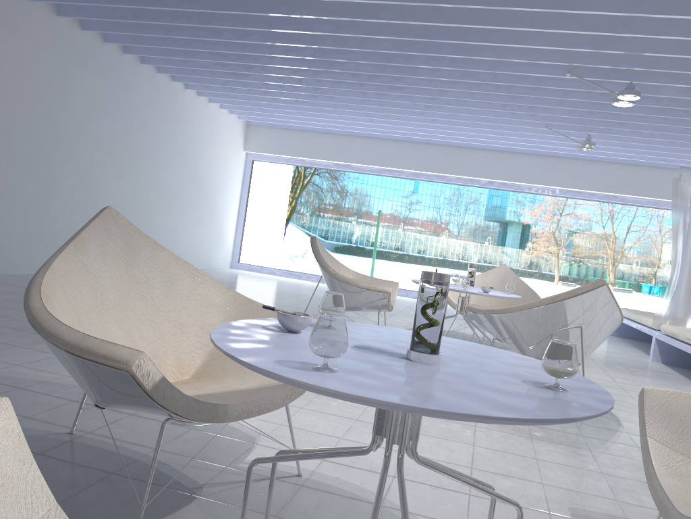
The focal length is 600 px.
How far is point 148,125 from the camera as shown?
734 centimetres

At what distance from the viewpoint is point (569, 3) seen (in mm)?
3914

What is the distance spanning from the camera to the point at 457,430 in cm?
265

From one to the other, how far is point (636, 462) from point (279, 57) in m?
5.10

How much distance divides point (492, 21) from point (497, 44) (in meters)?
0.38

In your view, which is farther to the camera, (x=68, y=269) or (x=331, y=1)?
(x=331, y=1)

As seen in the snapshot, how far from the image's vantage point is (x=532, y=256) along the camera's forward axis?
1071cm

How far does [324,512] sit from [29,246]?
5.11 metres

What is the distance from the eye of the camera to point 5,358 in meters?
2.74

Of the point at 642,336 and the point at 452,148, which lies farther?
the point at 452,148

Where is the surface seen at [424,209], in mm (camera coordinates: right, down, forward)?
(1467, -938, 11170)

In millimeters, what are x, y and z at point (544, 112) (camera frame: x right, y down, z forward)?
(2205, -1623, 6616)

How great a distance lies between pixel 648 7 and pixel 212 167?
6.62 m

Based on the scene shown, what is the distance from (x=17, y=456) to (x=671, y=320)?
637 centimetres

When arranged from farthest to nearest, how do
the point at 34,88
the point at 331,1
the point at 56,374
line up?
the point at 34,88 → the point at 331,1 → the point at 56,374

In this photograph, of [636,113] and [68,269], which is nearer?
[68,269]

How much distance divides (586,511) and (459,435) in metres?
0.69

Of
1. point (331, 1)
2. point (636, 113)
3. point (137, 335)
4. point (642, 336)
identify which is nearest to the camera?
point (137, 335)

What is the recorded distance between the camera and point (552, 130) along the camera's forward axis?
7101 mm

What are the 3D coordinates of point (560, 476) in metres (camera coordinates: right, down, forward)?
(0.81, 0.81, 2.25)

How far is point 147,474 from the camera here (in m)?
1.75

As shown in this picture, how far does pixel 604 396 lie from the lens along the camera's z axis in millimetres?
1149

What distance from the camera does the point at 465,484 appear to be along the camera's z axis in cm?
134
